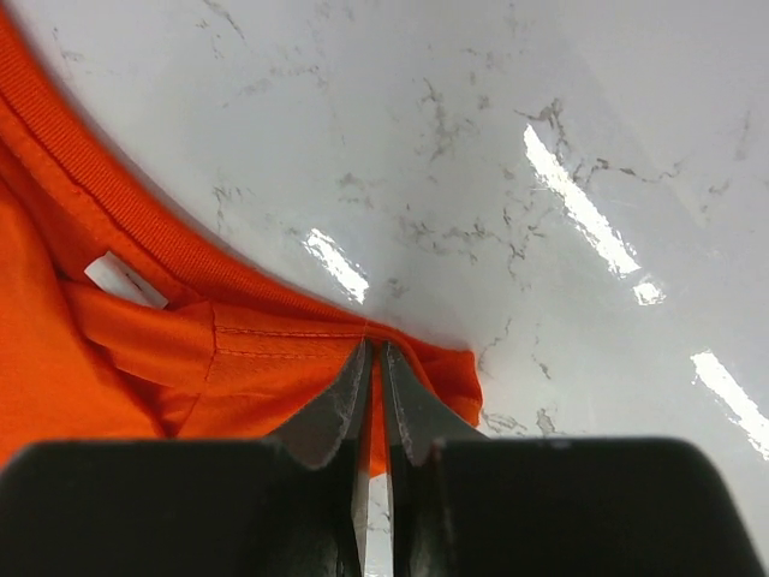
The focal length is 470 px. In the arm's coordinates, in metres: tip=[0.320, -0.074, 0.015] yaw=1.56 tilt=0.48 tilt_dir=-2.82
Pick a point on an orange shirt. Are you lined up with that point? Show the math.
Orange shirt: pixel (222, 363)
Going straight down, the gripper lands at: (376, 355)
Error right in the image ~ -0.050 m
Error up in the image ~ -0.005 m
Image right, in the arm's axes = (cos(yaw), sin(yaw)) = (cos(1.56), sin(1.56)) = (0.011, 1.000)
Image up, in the arm's axes = (-sin(yaw), cos(yaw)) = (-1.000, 0.011)
Move = error right * image right + error up * image up = -0.050 * (0.011, 1.000) + (-0.005) * (-1.000, 0.011) = (0.004, -0.050) m
Target = tip + move = (0.320, -0.074) + (0.004, -0.050) = (0.324, -0.124) m
Distance to move = sqrt(0.004**2 + (-0.050)**2) = 0.050 m
Lined up (within 0.02 m)? 0.050 >= 0.02, so no
